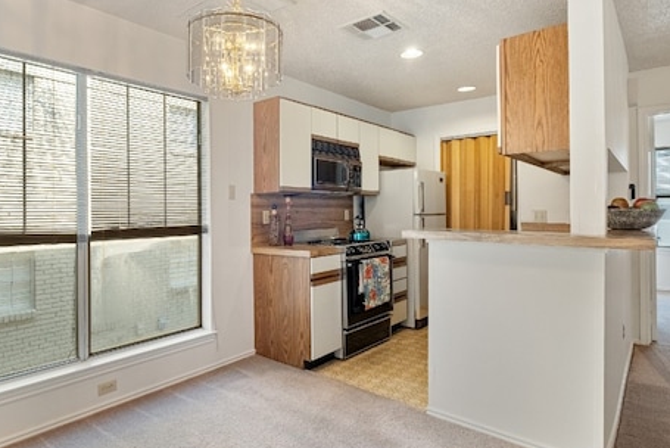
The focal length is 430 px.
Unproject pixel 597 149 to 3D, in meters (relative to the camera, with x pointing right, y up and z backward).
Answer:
(1.25, 0.36, -2.24)

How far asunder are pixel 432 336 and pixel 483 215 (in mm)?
2748

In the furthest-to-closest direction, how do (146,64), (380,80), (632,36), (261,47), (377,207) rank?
(377,207) → (380,80) → (632,36) → (146,64) → (261,47)

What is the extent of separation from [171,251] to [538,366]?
250 centimetres

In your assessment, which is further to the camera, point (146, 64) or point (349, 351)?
point (349, 351)

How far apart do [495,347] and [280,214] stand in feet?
7.33

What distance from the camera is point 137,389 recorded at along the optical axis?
282 cm

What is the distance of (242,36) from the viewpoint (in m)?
1.98

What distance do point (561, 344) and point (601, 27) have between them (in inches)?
61.1

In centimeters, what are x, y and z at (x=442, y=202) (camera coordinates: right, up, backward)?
(120, 25, -512)

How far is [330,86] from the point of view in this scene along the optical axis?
14.5ft

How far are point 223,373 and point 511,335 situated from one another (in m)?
2.08

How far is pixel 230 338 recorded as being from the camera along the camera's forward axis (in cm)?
351

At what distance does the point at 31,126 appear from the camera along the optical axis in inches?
93.1

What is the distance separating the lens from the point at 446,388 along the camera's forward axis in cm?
269

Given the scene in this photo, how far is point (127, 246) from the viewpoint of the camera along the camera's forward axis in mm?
2898

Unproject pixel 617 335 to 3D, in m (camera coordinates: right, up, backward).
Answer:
(1.69, -0.67, -2.83)

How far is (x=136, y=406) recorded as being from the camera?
2.70m

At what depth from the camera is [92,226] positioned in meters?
2.64

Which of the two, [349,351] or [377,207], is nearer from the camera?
[349,351]

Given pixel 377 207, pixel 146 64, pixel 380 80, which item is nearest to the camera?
pixel 146 64

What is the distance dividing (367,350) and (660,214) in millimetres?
2373

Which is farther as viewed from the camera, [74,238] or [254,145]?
[254,145]
